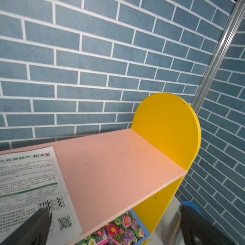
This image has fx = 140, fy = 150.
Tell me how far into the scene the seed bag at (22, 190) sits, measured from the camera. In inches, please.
The camera depth at the seed bag at (22, 190) is 7.3 in.
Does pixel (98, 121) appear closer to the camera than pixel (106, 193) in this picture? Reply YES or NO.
NO
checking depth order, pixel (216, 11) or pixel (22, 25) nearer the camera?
Comparing how far pixel (216, 11) and pixel (22, 25) are from the camera, the nearer is pixel (22, 25).
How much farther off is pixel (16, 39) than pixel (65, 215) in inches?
Measured from the camera, pixel (16, 39) sits behind pixel (65, 215) by 4.7 in.
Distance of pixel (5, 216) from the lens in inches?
Pixel (5, 216) lies at roughly 6.0 in from the camera.
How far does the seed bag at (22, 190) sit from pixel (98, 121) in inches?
A string stretched from pixel (98, 121) to the seed bag at (22, 190) would measure 12.8 in.
